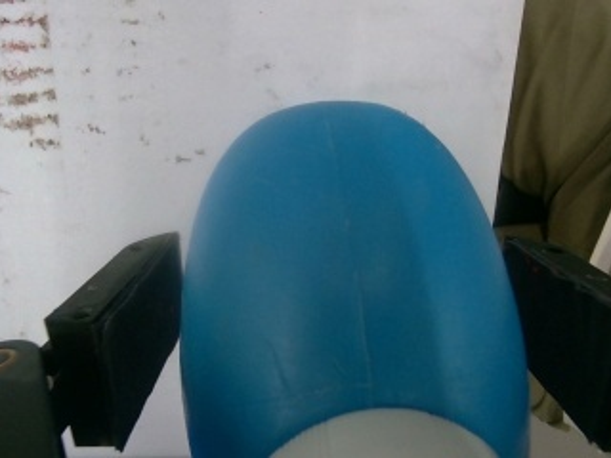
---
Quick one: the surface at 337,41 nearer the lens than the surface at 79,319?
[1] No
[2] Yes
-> [1]
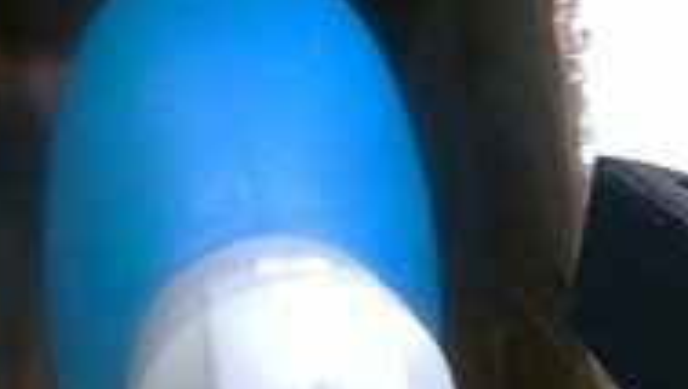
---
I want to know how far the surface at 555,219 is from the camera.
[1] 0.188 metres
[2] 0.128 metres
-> [2]
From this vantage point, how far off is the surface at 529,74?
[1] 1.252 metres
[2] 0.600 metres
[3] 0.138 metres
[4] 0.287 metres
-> [3]
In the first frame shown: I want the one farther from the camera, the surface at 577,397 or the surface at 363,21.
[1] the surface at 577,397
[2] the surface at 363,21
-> [2]
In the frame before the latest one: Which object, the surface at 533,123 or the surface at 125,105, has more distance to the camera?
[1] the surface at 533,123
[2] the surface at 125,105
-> [1]
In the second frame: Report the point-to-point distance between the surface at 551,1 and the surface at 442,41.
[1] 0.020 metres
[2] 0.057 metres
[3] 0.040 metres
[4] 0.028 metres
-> [3]
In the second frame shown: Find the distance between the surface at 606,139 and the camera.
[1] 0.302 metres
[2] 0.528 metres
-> [1]
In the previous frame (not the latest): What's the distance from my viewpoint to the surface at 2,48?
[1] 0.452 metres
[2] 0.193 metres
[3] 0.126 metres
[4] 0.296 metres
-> [2]
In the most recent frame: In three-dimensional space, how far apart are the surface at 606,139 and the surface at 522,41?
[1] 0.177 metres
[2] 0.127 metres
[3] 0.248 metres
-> [1]
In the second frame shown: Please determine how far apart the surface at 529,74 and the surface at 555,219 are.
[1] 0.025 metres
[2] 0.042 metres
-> [1]
